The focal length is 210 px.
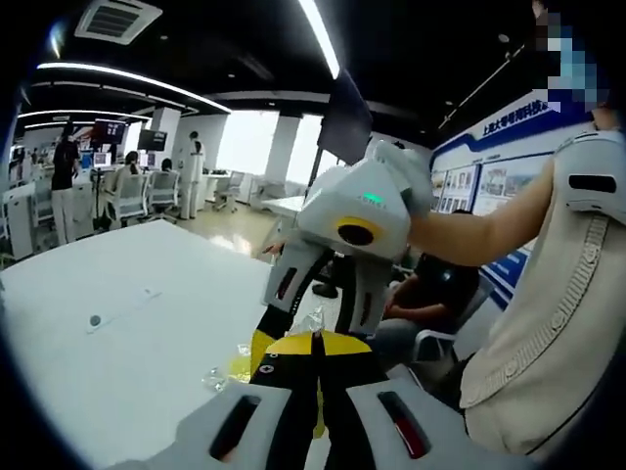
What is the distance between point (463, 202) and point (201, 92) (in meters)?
5.925

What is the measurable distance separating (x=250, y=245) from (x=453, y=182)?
10.743ft

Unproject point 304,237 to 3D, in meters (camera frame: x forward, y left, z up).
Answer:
(0.161, 0.010, -0.002)

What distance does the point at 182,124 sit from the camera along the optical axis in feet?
16.417

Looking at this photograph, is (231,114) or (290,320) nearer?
(290,320)

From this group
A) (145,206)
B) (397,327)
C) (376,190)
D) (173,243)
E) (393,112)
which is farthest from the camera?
(393,112)

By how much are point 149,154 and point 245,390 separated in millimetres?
4104

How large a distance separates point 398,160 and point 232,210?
16.219 ft

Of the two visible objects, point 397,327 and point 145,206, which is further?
point 145,206

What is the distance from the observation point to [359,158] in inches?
43.68

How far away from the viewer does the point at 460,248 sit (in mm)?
232

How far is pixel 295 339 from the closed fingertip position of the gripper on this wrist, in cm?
2.7

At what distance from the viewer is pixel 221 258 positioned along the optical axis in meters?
0.812

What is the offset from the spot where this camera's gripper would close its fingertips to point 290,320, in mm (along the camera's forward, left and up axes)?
(26, 19, -16)

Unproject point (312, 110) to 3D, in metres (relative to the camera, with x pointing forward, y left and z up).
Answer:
(4.451, 0.116, 3.076)

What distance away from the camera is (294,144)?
15.900ft

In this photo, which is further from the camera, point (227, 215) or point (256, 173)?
point (256, 173)

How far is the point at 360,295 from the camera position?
15.8 centimetres

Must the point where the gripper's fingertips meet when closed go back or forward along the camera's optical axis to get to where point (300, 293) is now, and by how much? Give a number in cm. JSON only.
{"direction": "forward", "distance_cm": 3.4}

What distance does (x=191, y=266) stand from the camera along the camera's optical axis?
2.217 ft

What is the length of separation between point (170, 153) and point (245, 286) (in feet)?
22.421

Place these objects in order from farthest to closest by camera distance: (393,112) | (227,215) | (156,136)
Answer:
(227,215)
(393,112)
(156,136)

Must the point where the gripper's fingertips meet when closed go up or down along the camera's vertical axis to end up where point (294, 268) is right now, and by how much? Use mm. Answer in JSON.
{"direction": "up", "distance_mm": 24}

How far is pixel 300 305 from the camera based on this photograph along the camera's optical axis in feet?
2.147

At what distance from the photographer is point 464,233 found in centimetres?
22.7

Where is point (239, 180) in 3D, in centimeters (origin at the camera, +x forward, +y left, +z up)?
(458.2, 186.1, 129.7)

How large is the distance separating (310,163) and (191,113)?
445.4cm
